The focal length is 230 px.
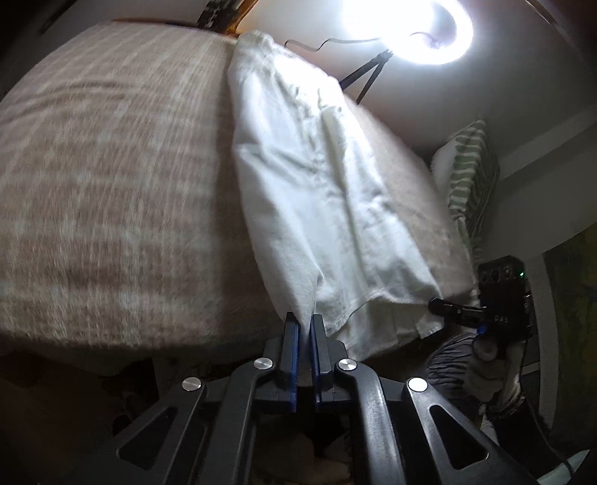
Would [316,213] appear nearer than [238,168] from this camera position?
No

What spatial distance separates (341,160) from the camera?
0.908 feet

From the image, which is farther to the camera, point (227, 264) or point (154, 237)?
point (227, 264)

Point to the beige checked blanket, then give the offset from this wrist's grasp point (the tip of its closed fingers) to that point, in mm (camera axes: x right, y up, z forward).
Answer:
[111, 179], offset (-138, 93, -13)

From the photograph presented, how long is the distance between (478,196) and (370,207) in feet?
3.388

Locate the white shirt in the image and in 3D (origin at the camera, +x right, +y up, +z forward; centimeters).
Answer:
(320, 208), at (2.0, 4.9, 22.4)

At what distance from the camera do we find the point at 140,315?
0.107 metres

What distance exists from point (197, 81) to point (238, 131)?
12.5 centimetres

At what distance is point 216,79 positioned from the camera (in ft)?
0.738

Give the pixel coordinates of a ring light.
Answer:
[414, 29]

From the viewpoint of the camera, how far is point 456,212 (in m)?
0.758

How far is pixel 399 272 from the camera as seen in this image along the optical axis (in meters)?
0.236

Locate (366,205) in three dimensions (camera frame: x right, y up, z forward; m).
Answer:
(0.081, 0.065, 0.270)

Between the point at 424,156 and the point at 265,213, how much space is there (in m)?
1.017

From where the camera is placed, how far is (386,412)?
0.172ft

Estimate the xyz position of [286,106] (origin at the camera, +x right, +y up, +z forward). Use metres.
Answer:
(-0.020, 0.200, 0.255)

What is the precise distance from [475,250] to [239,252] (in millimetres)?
1417

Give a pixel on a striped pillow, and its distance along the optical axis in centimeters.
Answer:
[470, 175], 72.0 centimeters

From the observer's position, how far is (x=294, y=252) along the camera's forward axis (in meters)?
0.148

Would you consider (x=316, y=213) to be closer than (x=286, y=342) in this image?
No

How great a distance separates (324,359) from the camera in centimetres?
8.6
